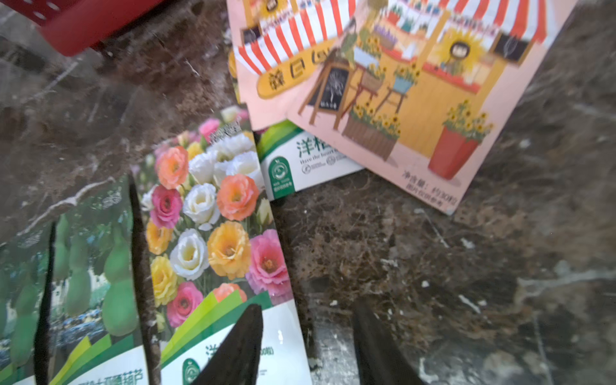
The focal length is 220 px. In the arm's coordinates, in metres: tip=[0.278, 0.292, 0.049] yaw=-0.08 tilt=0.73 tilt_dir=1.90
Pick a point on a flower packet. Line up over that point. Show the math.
Flower packet: at (206, 229)
Where the gripper would land: (328, 293)
Offset right in the picture ≈ -0.089 m
Offset up in the picture ≈ 0.035 m
Picture right, in the arm's axes = (cos(yaw), sin(yaw)) = (cos(-0.08), sin(-0.08)) = (0.997, -0.080)
Picture up, in the arm's axes = (-sin(yaw), cos(yaw)) = (0.080, 0.997)
Move = offset right × picture right + offset up × picture up = -0.089 × (0.997, -0.080) + 0.035 × (0.080, 0.997) = (-0.086, 0.042) m
Goal = tip + move = (0.278, 0.292) + (-0.086, 0.042) = (0.192, 0.334) m
Length of the move = √((-0.086)² + 0.042²) = 0.096 m
Lined up already (within 0.02 m)? 0.096 ≥ 0.02, so no
